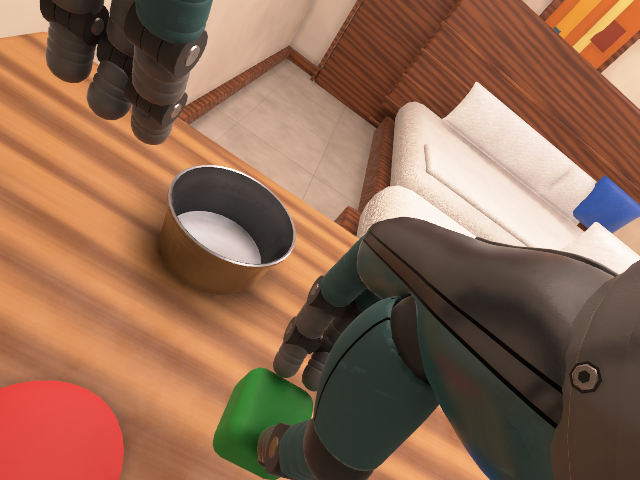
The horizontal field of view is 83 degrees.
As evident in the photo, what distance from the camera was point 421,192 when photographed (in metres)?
1.890

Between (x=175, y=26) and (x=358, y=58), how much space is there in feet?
11.590

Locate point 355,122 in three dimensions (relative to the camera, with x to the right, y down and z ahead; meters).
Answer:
(0.327, -1.084, 3.347)

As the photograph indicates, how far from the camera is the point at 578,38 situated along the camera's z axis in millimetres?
2877

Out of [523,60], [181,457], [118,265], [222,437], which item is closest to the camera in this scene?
[222,437]

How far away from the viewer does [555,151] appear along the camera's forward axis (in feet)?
8.995

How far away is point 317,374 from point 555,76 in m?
3.437

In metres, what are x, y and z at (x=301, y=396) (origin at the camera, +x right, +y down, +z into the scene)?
(-0.009, 0.080, 0.184)

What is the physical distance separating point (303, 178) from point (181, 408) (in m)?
1.966

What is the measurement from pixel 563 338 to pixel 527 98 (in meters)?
3.480

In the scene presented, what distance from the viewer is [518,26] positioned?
2651mm

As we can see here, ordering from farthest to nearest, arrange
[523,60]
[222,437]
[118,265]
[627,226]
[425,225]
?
[627,226] > [523,60] > [118,265] > [222,437] > [425,225]

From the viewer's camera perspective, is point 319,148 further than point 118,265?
Yes

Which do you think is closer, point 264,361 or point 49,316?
point 49,316

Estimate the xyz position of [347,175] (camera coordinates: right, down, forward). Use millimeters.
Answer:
(193, -452, 2541)

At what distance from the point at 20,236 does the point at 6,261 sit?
26mm

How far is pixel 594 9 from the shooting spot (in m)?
2.757

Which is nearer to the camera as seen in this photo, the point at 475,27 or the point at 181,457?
the point at 181,457

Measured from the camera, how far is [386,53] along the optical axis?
124.83 inches

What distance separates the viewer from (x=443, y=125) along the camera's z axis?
2831 millimetres

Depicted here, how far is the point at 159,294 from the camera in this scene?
32.8 centimetres

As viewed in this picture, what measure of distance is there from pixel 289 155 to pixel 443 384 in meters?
2.274

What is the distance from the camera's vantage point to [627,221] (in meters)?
2.833
